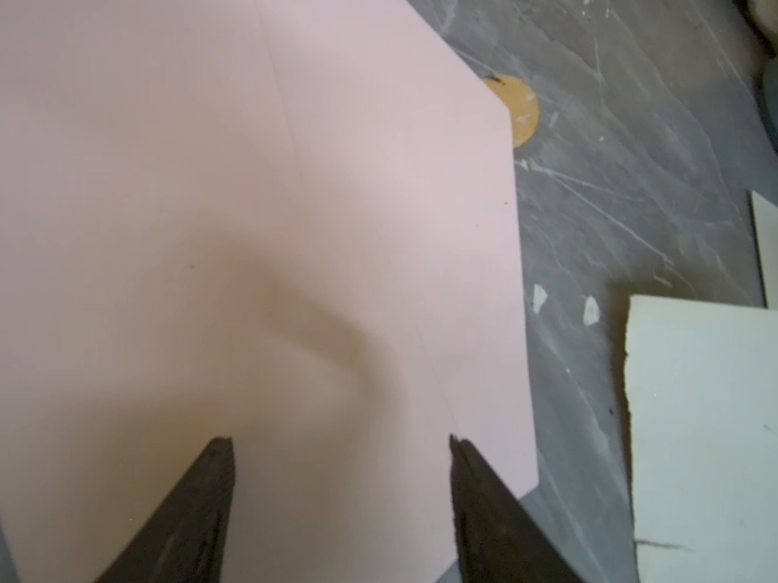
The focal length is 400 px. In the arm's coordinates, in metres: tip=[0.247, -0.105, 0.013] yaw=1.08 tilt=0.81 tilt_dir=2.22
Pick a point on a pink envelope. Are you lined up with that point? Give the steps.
Pink envelope: at (194, 152)
Where the gripper would land if lowered straight down: (312, 448)
Gap right in the image ≈ -0.037 m
Gap up in the image ≈ 0.075 m
Image right, in the arm's axes = (cos(yaw), sin(yaw)) = (cos(1.08), sin(1.08)) = (0.471, 0.882)
Image up, in the arm's axes = (-sin(yaw), cos(yaw)) = (-0.882, 0.471)
Move = gap right · image right + gap up · image up = -0.037 · (0.471, 0.882) + 0.075 · (-0.882, 0.471) = (-0.084, 0.003) m
New position = tip + move = (0.247, -0.105) + (-0.084, 0.003) = (0.163, -0.102) m
Distance to move = √((-0.084)² + 0.003²) = 0.084 m
Lined up (within 0.02 m)? 0.084 ≥ 0.02, so no
